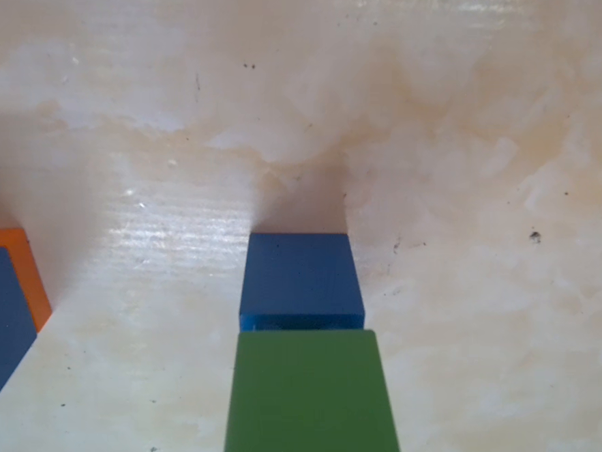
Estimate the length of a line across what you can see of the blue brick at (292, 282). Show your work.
Real span ≈ 3.0 cm
Edge pixels: (243, 282), (358, 282)
Span in pixels = 358 - 243 = 115 px
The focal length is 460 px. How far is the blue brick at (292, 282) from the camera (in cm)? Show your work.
Distance from the camera = focal length · real span / span in pixels = 460 · 3.0 / 115 = 12.0 cm
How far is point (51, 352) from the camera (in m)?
0.164
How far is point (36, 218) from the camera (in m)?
0.141
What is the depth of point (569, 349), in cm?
17.7
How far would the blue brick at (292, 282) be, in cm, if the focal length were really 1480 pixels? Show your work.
Distance from the camera = focal length · real span / span in pixels = 1480 · 3.0 / 115 = 38.6 cm
